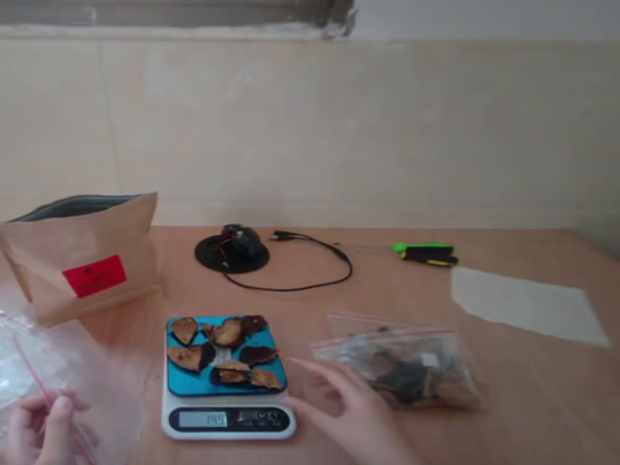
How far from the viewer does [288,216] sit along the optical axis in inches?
28.12

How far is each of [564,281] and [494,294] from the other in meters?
0.14

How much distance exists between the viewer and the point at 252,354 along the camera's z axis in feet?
1.32

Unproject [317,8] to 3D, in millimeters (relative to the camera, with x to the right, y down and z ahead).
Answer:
(-1, -341, 489)

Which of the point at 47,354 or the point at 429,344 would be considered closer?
the point at 47,354

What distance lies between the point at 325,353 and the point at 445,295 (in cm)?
24.8

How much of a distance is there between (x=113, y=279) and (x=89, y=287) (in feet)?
0.10

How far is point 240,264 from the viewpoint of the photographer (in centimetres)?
58.8

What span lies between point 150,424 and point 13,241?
28.2 centimetres

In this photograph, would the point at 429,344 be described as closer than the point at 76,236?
No

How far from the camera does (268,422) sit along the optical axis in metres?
0.36

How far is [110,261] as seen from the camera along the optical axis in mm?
369

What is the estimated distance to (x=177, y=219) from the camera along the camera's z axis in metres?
0.66

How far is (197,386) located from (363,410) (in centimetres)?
15.7

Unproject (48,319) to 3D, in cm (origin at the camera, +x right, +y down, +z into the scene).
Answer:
(-31.6, 14.2, 37.5)

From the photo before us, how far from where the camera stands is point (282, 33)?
495mm

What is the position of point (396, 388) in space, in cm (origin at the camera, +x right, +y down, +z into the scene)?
(8.5, 21.6, 41.3)

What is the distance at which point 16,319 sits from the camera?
0.36 metres

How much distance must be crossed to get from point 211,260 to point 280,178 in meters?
0.22

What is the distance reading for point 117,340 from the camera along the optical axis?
411 mm
